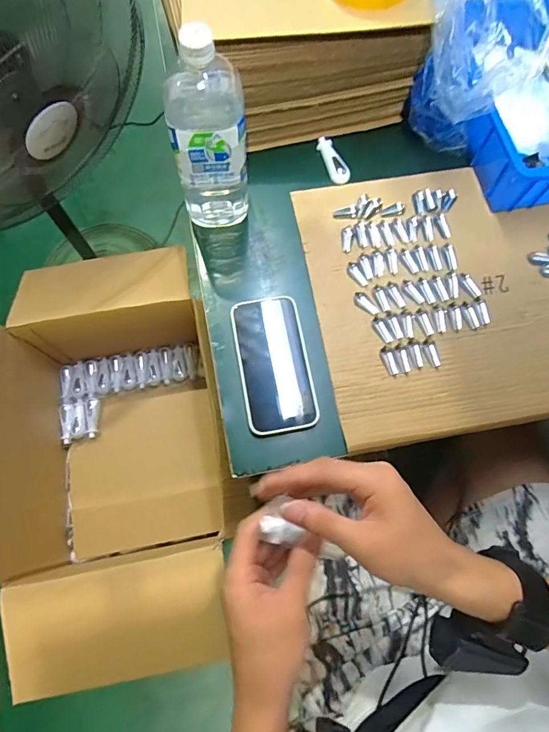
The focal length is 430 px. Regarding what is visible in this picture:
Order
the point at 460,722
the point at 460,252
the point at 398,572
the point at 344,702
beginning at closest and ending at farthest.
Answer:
the point at 398,572 < the point at 460,722 < the point at 344,702 < the point at 460,252

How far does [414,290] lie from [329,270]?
0.11 metres

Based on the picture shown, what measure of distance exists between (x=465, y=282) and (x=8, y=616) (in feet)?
2.42

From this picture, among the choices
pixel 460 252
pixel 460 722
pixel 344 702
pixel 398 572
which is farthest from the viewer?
pixel 460 252

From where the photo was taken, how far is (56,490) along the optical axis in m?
0.78

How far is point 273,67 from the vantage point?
519 mm

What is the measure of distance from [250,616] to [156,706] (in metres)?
0.96

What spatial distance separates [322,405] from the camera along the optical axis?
0.50 meters

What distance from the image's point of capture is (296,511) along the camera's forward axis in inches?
11.93

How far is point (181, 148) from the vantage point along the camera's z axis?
442mm

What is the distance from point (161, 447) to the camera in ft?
2.78

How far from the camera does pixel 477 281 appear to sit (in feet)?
1.82

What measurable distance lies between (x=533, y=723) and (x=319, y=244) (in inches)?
20.07

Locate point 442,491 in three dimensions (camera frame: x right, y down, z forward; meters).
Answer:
(0.282, 0.211, 0.728)

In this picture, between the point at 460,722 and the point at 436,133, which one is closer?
the point at 460,722

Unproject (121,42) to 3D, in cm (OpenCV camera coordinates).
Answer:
(-26.1, -55.2, 74.1)

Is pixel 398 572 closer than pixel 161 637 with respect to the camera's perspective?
Yes

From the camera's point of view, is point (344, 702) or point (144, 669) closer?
point (344, 702)

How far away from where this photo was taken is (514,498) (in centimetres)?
62.7

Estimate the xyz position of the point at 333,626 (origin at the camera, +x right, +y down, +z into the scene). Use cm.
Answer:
(7.3, 32.1, 53.6)

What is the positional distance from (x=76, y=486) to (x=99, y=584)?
0.28 meters

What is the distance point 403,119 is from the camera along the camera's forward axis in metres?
0.61

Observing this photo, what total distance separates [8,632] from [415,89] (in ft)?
2.94
